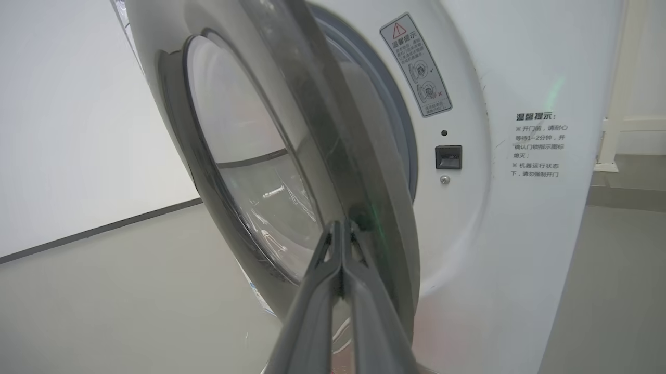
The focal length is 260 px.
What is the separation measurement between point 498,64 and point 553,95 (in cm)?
4.3

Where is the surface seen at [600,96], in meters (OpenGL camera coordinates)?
(0.175, 0.072, -0.156)

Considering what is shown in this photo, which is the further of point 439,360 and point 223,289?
point 223,289

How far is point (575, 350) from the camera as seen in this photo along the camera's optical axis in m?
0.481

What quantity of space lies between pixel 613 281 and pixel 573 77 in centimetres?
71.4

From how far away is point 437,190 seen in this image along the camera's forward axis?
0.908ft

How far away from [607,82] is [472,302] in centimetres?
24.7

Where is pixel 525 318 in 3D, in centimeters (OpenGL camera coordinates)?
(21.2, -12.2, -27.1)

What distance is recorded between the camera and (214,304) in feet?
2.977

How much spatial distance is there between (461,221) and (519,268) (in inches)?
2.74

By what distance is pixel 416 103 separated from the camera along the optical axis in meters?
0.245

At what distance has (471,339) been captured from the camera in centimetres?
33.7

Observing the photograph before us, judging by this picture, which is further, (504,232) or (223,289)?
(223,289)

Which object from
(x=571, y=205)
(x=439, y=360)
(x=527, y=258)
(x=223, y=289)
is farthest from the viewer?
(x=223, y=289)

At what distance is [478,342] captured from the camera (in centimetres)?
33.2

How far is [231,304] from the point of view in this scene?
88.3 cm

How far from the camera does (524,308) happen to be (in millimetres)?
266

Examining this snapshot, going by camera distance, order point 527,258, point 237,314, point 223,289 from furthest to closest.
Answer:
point 223,289 > point 237,314 > point 527,258

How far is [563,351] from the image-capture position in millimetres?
485

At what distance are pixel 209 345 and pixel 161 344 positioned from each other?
0.192 m

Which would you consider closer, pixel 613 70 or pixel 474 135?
pixel 613 70

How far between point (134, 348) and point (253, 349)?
45.4cm

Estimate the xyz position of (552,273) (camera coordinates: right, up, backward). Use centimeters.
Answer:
(20.5, -6.2, -23.1)
